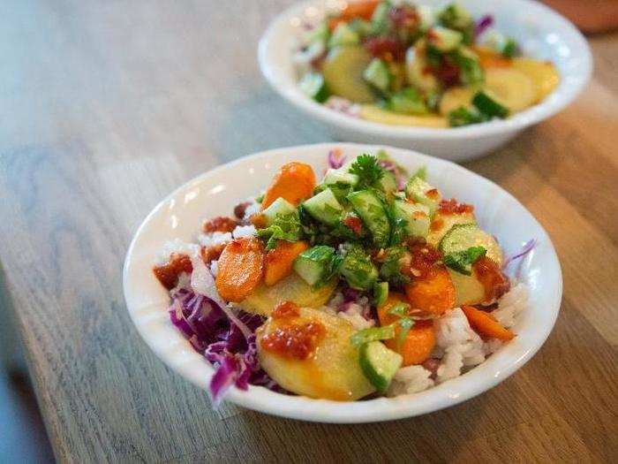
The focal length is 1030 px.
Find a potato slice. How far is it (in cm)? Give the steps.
Location: (322, 361)
Endpoints: (257, 331), (374, 388)
Size in the image = √((374 − 257)² + (388 − 331)²) = 130 px
True size ≈ 4.8 cm
Distance = focal length × true size ÷ size in the image = 1030 × 4.8 ÷ 130 = 38.0 cm
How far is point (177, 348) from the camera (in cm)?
39.4
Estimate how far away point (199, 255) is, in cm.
43.4
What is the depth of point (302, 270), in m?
0.40
